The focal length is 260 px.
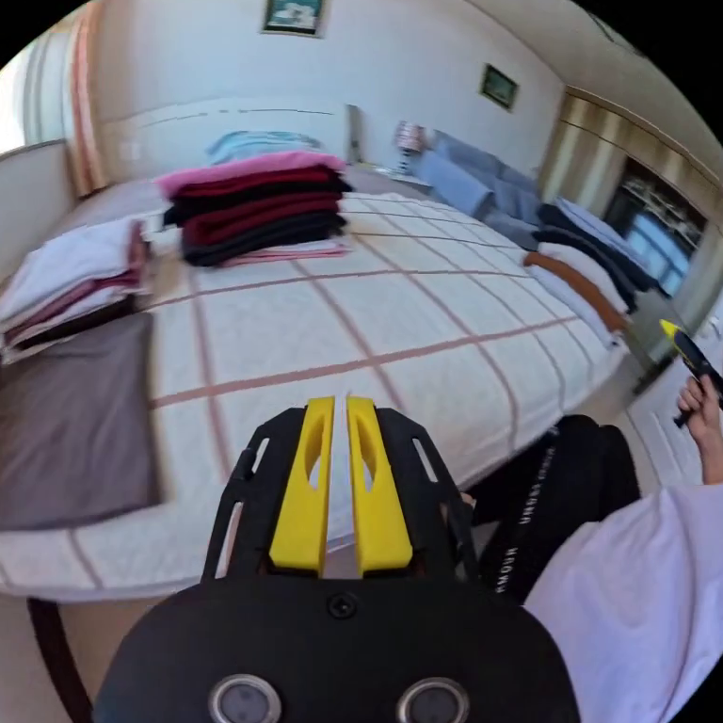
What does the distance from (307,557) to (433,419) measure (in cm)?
26.5

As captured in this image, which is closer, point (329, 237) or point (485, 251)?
point (329, 237)

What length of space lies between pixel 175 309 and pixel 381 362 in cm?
30.9

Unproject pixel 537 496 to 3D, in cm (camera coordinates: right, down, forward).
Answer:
(30.3, 21.0, 35.2)

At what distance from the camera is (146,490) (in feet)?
0.533

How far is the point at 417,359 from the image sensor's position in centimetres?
35.3

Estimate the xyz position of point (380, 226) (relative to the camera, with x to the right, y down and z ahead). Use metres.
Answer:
(0.062, -0.394, 0.727)

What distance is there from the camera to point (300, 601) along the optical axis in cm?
3.9

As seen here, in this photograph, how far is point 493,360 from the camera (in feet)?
1.303

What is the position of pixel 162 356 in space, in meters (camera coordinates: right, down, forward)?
(-0.242, -0.015, 0.267)

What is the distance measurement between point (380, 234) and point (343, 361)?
0.497 m

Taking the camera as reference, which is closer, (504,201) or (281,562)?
(281,562)

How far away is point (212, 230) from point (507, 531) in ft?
2.222

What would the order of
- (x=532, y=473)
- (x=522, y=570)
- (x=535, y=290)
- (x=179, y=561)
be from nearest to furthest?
1. (x=179, y=561)
2. (x=522, y=570)
3. (x=532, y=473)
4. (x=535, y=290)

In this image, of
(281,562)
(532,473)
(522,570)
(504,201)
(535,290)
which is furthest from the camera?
(504,201)

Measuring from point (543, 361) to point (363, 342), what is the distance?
14.23 inches

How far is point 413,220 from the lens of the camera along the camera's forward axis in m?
0.862

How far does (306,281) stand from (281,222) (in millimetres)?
120

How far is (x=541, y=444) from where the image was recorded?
1.507ft

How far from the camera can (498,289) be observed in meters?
0.597

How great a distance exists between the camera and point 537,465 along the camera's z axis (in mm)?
418

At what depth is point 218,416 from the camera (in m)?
0.232

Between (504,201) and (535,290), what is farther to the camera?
(504,201)
